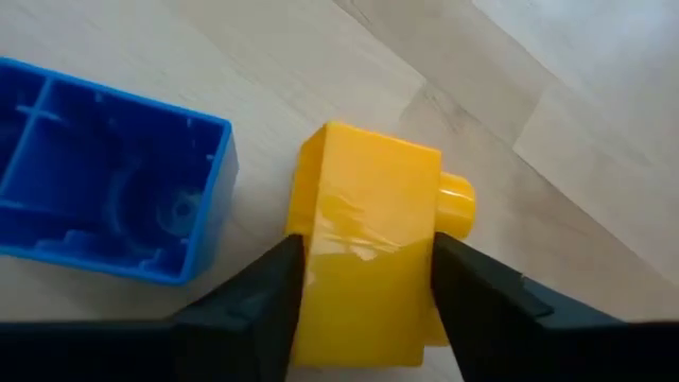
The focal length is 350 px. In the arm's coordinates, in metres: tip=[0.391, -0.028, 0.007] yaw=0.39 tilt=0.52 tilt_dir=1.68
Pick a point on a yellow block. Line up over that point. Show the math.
Yellow block: at (366, 260)
Going straight down, the gripper lands at: (371, 250)
Offset right in the image: about -0.004 m
Offset up in the image: about -0.003 m
Image right, in the arm's axes = (cos(yaw), sin(yaw)) = (cos(0.39), sin(0.39)) = (0.925, 0.380)
Image up, in the arm's axes = (-sin(yaw), cos(yaw)) = (-0.380, 0.925)
Move = offset right * image right + offset up * image up = -0.004 * (0.925, 0.380) + (-0.003) * (-0.380, 0.925) = (-0.003, -0.004) m
Target = tip + move = (0.391, -0.028) + (-0.003, -0.004) = (0.388, -0.032) m
Length of the move = sqrt((-0.003)^2 + (-0.004)^2) = 0.005 m
Lined up before the move (within 0.02 m)? 0.005 < 0.02, so yes
